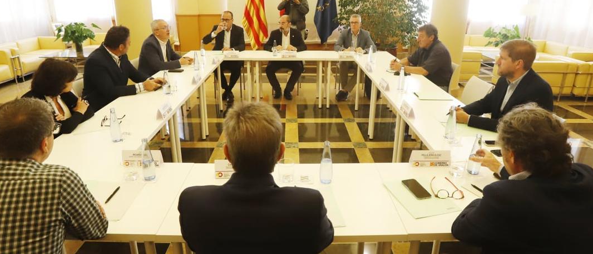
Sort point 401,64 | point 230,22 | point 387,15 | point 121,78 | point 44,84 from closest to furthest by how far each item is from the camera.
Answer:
point 44,84 < point 121,78 < point 401,64 < point 230,22 < point 387,15

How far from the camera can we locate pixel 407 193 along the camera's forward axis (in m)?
1.87

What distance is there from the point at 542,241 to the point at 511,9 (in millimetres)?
8779

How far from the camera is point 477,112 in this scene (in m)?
3.10

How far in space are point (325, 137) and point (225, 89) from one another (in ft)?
6.76

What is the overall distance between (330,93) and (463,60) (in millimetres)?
2491

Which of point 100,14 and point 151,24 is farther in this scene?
point 100,14

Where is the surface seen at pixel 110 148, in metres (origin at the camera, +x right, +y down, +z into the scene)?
(-1.09, 0.13, 2.30)

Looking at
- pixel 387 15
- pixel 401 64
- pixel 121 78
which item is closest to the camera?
pixel 121 78

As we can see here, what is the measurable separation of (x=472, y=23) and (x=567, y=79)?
128 inches

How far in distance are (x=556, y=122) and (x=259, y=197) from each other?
3.38ft

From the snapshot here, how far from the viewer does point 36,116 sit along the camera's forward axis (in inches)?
51.2

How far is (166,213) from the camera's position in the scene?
1688 mm

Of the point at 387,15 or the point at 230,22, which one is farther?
the point at 387,15

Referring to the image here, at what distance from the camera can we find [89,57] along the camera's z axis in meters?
3.28

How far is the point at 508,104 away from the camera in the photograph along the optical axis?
9.01 ft

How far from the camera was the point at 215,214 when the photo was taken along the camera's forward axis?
3.66 ft

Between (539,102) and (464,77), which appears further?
(464,77)

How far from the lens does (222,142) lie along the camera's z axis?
439cm

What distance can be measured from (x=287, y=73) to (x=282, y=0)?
5.20 ft

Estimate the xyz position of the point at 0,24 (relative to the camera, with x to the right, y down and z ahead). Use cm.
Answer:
(-552, -191, 721)

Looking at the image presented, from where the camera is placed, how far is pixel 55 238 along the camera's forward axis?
1.27 metres

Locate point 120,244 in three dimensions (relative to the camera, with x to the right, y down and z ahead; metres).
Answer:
(-1.17, 0.78, 2.61)
